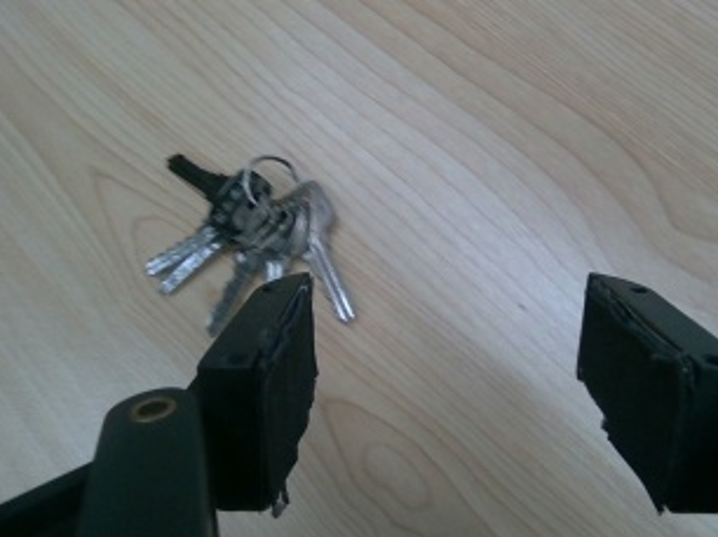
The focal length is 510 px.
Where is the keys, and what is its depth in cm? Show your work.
Position in the image: (249, 235)
Opposite edges: (167, 248), (331, 231)
Apparent size = √((331 - 167)² + (248 - 231)²) = 165 px
Real size ≈ 6.1 cm
Distance from the camera = focal length · real size / apparent size = 510 · 6.1 / 165 = 18.9 cm
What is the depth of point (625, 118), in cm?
17.7
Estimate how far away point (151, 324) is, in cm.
17.8
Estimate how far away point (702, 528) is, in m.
0.144
